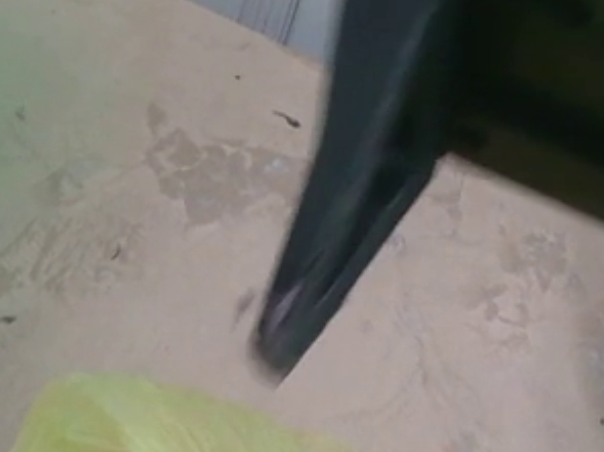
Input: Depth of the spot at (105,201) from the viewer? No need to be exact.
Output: 50 cm
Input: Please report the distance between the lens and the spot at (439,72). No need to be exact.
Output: 14 cm
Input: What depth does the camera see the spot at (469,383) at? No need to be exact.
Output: 48 cm
